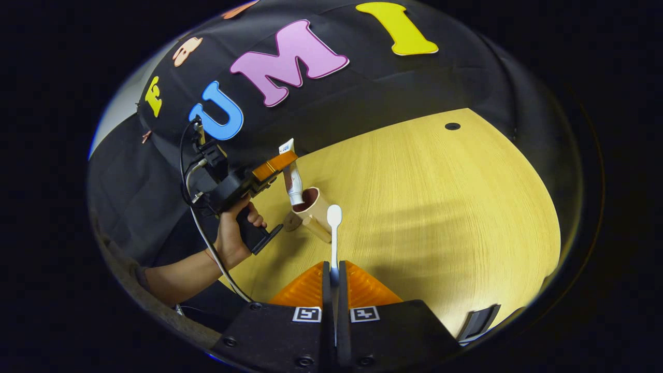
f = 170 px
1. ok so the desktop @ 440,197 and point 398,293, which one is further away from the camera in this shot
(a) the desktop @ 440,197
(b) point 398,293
(a) the desktop @ 440,197
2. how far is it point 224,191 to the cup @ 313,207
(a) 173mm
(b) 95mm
(a) 173mm
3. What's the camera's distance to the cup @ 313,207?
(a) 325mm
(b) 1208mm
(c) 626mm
(a) 325mm
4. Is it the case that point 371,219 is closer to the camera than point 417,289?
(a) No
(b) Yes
(a) No
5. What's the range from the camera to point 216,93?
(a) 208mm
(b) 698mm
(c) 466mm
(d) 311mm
(c) 466mm
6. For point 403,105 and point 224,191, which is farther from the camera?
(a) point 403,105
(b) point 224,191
(a) point 403,105
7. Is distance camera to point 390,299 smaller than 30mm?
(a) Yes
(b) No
(b) No
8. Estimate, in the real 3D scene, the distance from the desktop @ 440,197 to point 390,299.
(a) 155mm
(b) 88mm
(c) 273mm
(c) 273mm
